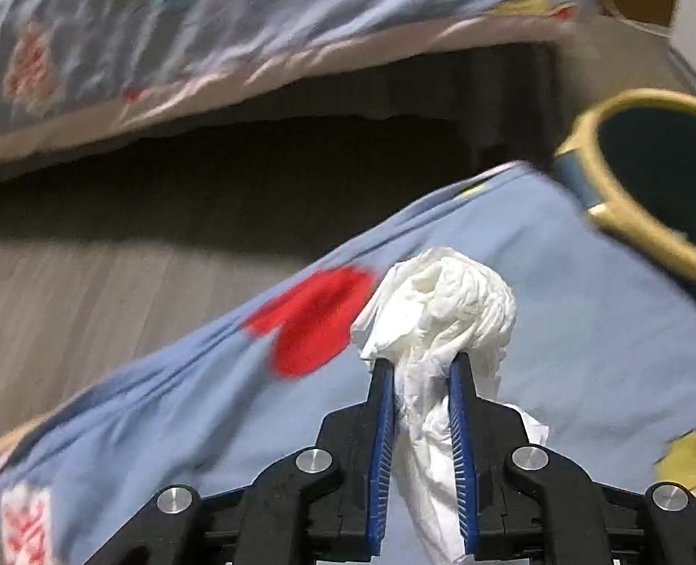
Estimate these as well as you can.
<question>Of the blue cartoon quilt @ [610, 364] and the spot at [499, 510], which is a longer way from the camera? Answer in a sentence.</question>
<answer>Measured from the camera, the farther of the blue cartoon quilt @ [610, 364] and the spot at [499, 510] is the blue cartoon quilt @ [610, 364].</answer>
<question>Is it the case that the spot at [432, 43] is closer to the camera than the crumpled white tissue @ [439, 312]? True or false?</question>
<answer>False.</answer>
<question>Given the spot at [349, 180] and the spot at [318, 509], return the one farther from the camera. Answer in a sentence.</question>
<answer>Given the spot at [349, 180] and the spot at [318, 509], the farther one from the lens is the spot at [349, 180].</answer>
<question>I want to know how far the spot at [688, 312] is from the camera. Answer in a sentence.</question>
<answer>In this image, the depth of the spot at [688, 312] is roughly 25.3 cm.</answer>
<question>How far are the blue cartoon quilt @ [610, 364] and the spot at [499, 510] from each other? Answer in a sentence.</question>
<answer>The vector from the blue cartoon quilt @ [610, 364] to the spot at [499, 510] has a length of 23.2 cm.</answer>
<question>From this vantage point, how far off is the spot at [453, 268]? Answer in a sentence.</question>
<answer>Along the camera's viewing axis, the spot at [453, 268] is 13.1 cm out.</answer>
